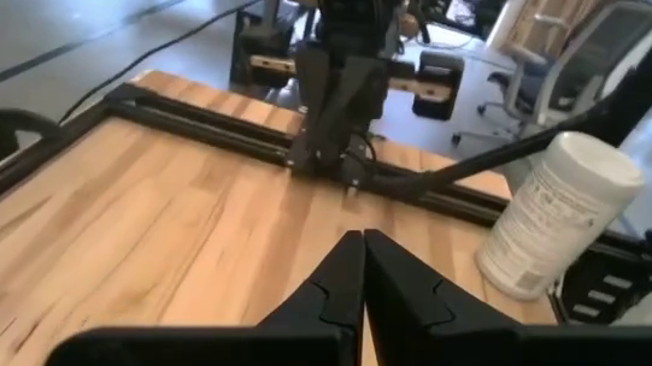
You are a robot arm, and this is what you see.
Is the spot at [7, 24] in excess of 5000 millimeters from the lens? (yes/no)
no
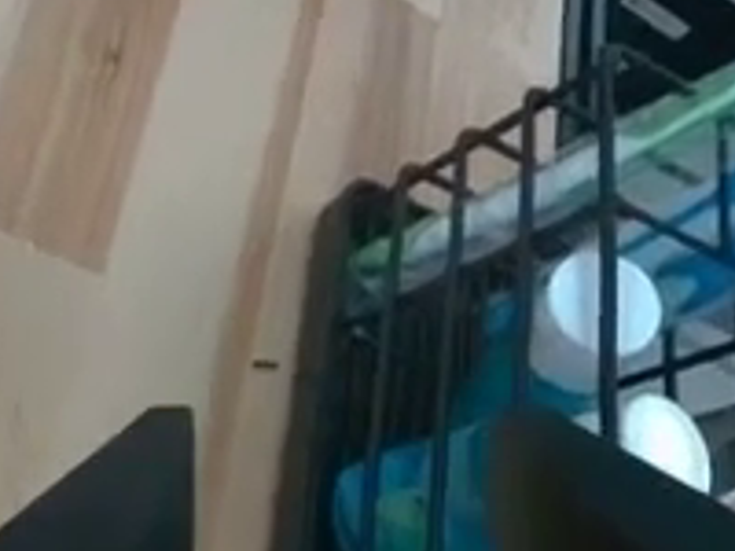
Is the spot at [218, 42] in excess of 100 millimeters from the lens? (yes/no)
yes
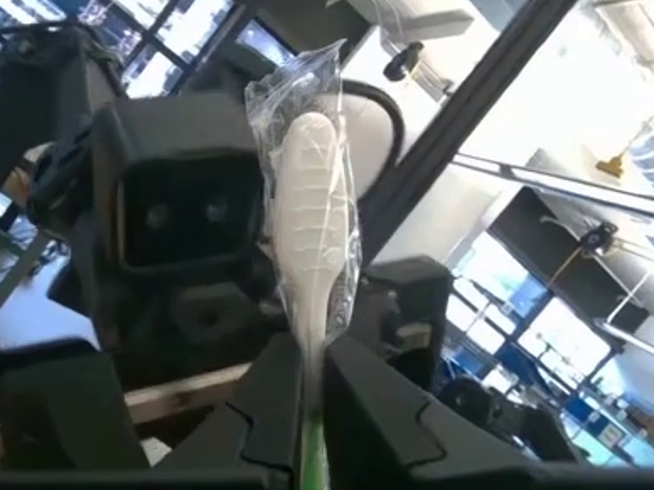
Is the spot at [398, 58] in excess of 10000 millimeters from the lens? (yes/no)
no
